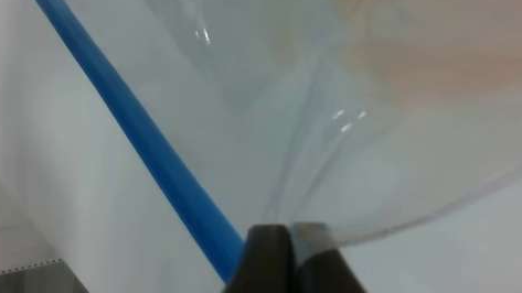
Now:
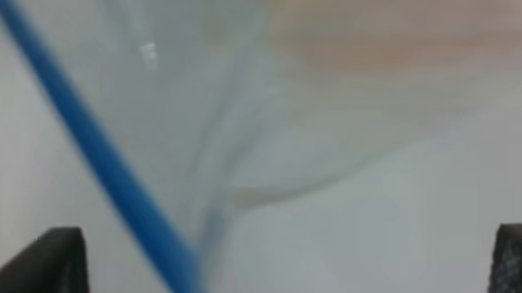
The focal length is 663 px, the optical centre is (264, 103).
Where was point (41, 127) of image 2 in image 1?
[104, 145]
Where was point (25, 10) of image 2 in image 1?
[84, 28]
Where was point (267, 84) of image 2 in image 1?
[335, 98]
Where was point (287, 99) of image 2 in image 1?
[358, 114]
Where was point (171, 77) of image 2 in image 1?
[233, 93]
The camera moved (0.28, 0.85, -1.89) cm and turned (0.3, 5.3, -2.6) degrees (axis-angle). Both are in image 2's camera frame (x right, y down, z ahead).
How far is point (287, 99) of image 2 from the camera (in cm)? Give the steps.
Same point in image 1: (358, 114)
Lens distortion: small
Corrected for the turn = (358, 114) rotated by (-0.3, -5.3, 2.6) degrees = (295, 120)
Shift in y = 120 − 99 = 21 px
Pixels from centre = 120 − 103 = 17 px
Depth = (focal length × move down − pixels from centre × move ahead) / shift = (663 × 0.85 − 17 × (-1.89)) / 21 = (563.55 − (-32.13)) / 21 = 595.68 / 21 = 28.4 cm
